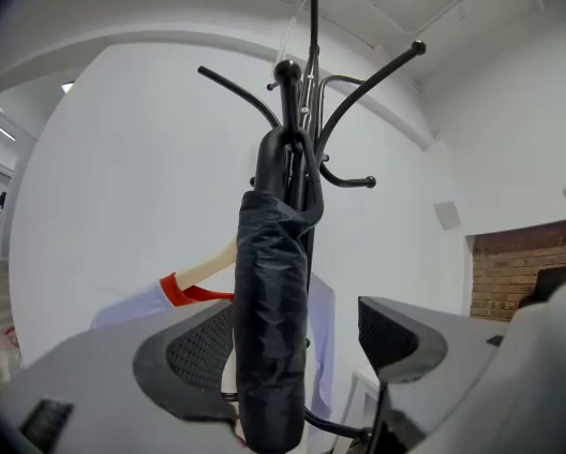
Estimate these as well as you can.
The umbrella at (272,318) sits 11.7 cm from the camera.
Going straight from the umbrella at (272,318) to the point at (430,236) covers 122.7 cm.
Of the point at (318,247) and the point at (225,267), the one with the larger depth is the point at (318,247).
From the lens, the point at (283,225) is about 13.6 cm away.
